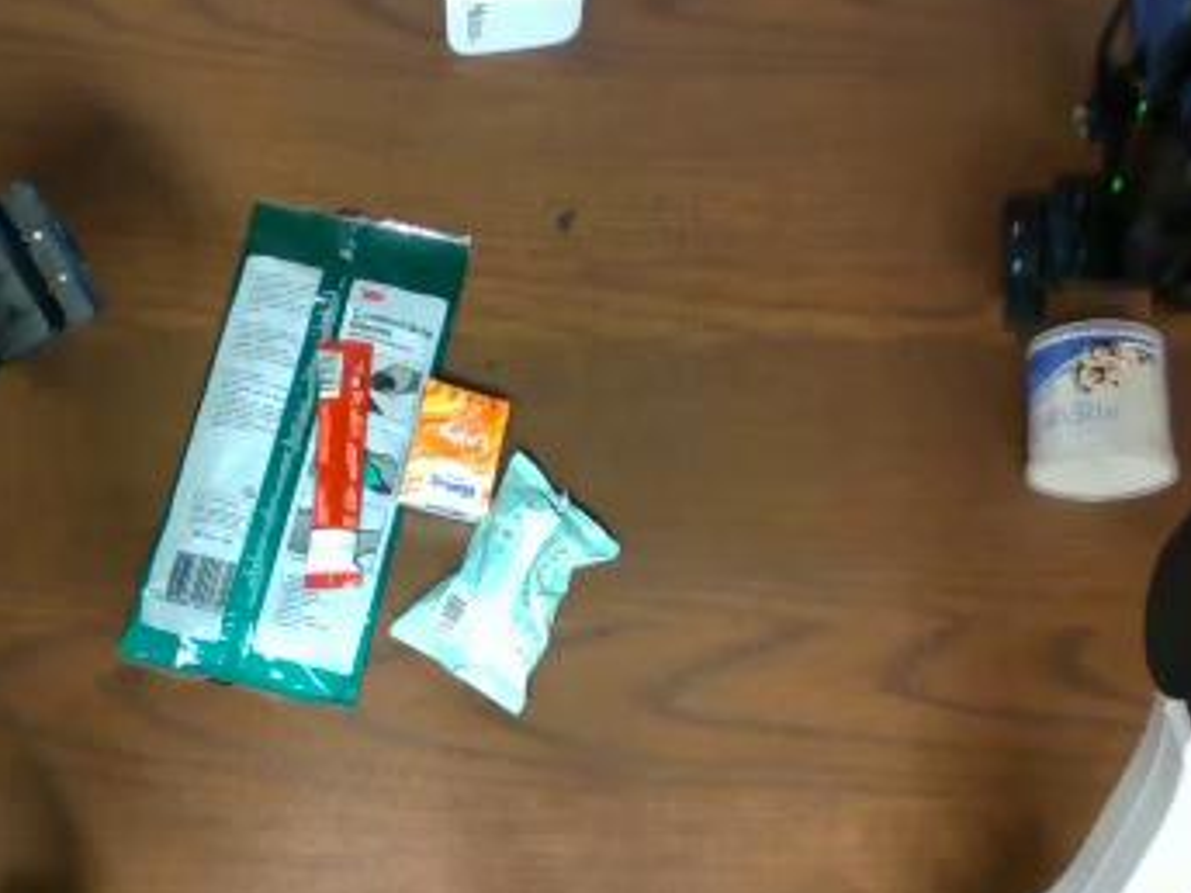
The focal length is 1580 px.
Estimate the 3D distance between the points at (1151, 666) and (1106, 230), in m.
0.278
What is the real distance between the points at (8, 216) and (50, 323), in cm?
5.5
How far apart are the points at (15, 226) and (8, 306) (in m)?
0.041
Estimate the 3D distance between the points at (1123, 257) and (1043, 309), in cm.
4.6
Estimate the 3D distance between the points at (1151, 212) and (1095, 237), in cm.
5.3
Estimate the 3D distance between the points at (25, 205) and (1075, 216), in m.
0.504
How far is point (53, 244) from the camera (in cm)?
69.1
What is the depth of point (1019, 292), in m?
0.799
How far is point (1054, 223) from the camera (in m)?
0.782
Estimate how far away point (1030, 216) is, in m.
0.809
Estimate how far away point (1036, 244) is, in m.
0.802
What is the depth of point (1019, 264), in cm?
79.9
